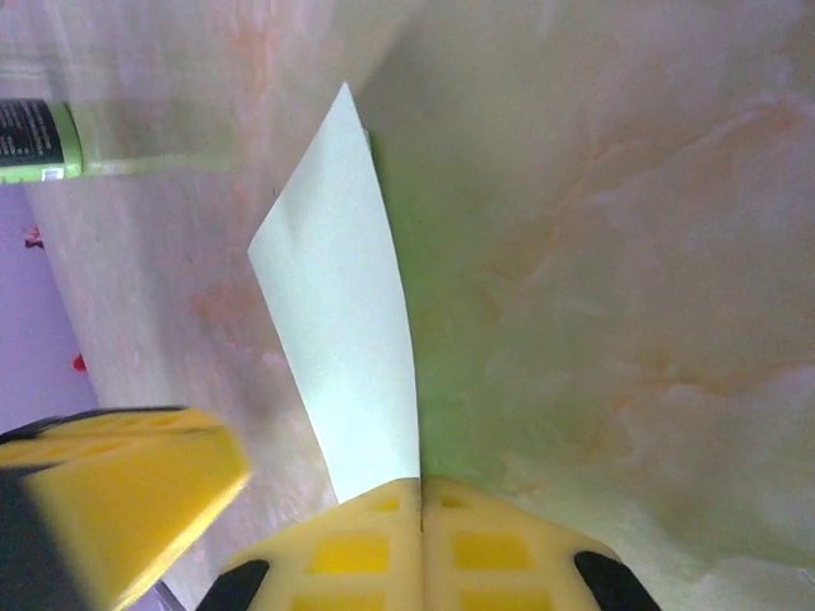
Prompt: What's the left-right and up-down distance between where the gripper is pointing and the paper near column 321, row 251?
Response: Move 2.7cm to the left and 2.8cm up to align with the paper near column 321, row 251.

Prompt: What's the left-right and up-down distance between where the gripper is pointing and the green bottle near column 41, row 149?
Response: Move 23.1cm to the left and 3.3cm up to align with the green bottle near column 41, row 149.

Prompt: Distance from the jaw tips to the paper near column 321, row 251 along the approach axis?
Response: 6.3cm.

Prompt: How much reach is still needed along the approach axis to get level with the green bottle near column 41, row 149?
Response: Roughly 24.7cm.

